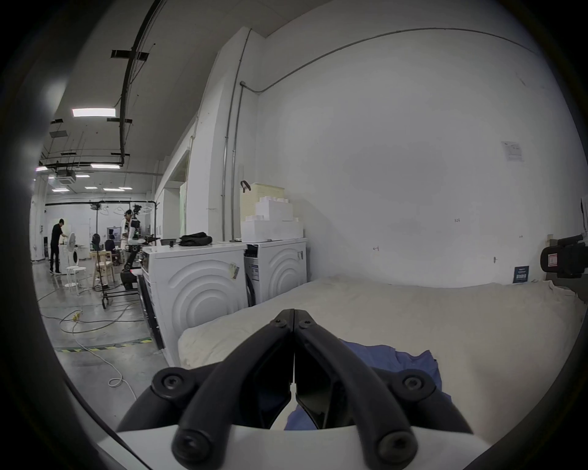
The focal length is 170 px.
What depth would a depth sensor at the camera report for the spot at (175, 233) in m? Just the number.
3.95
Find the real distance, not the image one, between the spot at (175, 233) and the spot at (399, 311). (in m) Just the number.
4.95
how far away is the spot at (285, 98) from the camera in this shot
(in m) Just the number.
1.82
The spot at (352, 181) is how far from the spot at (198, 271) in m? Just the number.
1.31
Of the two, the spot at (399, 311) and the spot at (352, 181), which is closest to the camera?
spot at (399, 311)
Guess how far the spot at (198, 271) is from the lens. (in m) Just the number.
0.77
